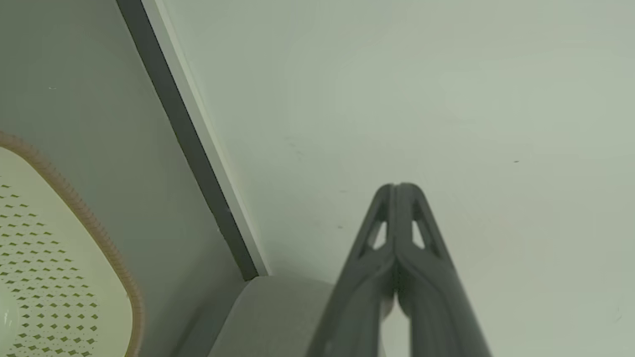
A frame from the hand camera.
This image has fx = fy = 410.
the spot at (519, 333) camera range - 0.855 meters
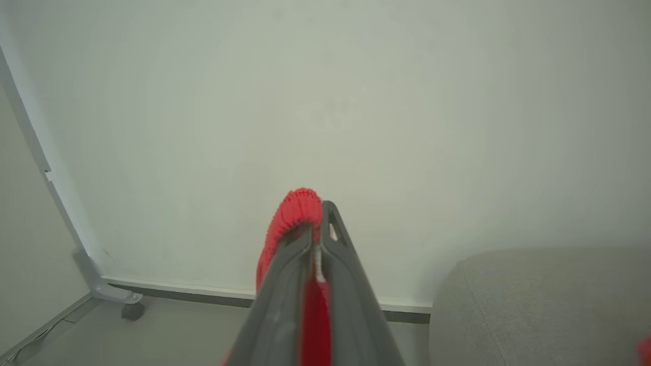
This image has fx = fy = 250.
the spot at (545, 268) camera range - 0.356 meters
